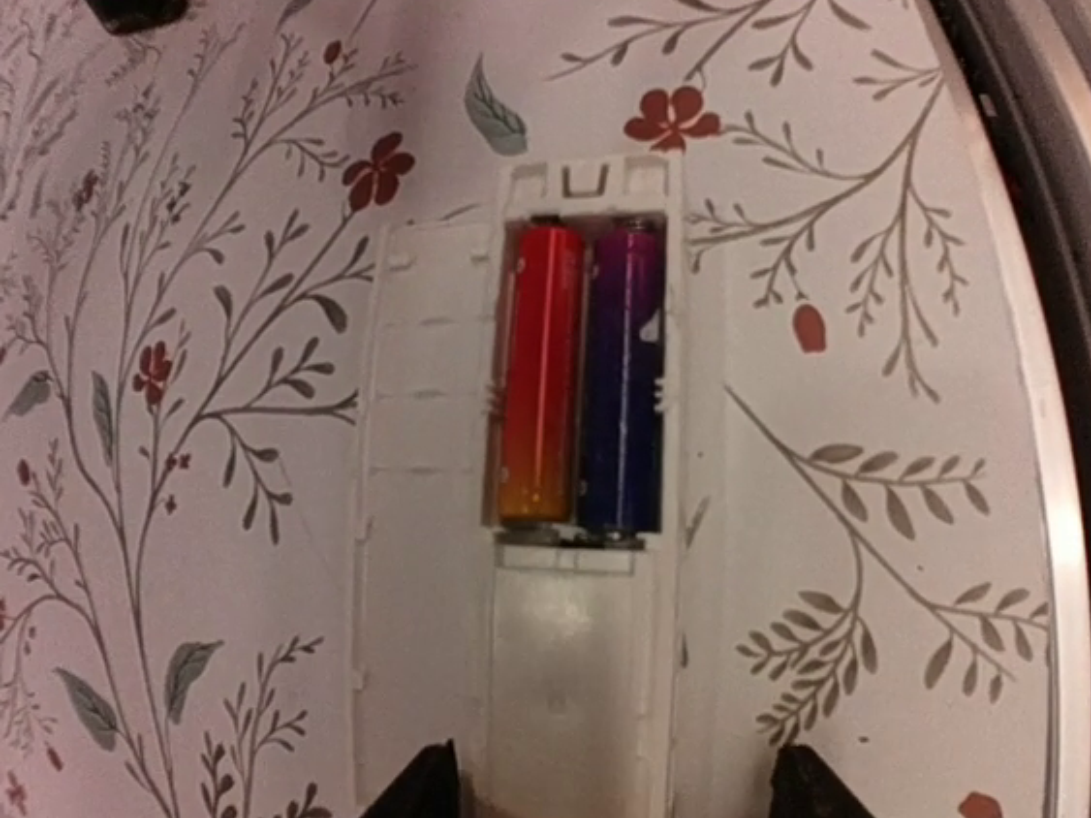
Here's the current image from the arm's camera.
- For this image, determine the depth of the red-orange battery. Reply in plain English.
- Its depth is about 91 mm.
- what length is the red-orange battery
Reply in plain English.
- Roughly 43 mm at its longest.
